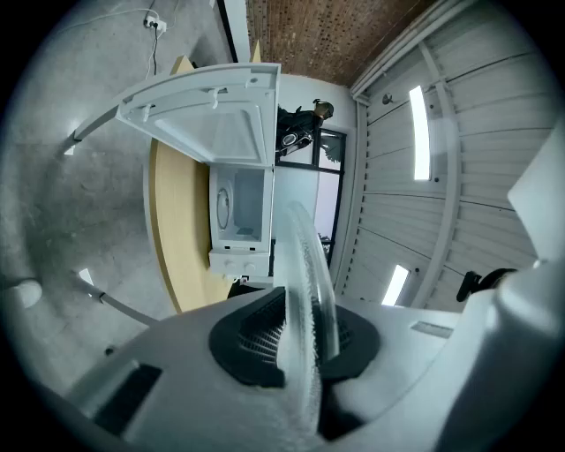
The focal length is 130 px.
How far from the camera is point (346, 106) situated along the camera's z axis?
2.368 m

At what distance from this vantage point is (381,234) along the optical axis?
2223 mm

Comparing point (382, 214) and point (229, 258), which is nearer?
point (229, 258)

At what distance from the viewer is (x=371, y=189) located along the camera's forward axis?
99.43 inches

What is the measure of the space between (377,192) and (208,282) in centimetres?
301.1

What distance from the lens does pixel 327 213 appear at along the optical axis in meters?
3.286

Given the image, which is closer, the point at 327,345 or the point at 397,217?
the point at 327,345

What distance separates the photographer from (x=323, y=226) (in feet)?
11.008

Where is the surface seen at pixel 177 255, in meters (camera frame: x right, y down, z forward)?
(-0.301, 0.089, 0.315)

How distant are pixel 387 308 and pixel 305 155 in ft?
10.666

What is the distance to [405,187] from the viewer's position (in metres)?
1.659

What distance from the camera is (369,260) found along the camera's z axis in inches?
99.13

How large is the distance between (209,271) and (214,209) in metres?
0.276

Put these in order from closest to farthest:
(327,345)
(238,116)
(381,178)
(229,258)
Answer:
(327,345) < (238,116) < (229,258) < (381,178)

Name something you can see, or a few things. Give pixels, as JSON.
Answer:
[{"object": "plate", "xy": [305, 291]}]

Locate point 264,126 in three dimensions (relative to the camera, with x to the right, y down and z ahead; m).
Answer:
(-0.036, -0.176, 0.207)

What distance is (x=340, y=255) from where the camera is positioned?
325.5cm

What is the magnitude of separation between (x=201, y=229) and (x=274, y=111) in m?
0.454
